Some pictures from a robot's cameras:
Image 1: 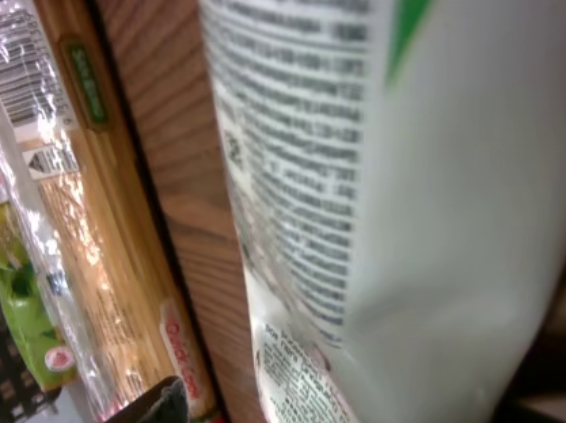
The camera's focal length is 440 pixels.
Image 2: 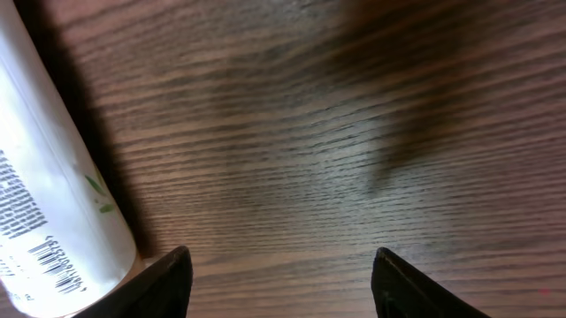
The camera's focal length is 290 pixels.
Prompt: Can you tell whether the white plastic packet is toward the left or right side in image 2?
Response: left

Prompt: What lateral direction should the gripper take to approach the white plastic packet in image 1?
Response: right

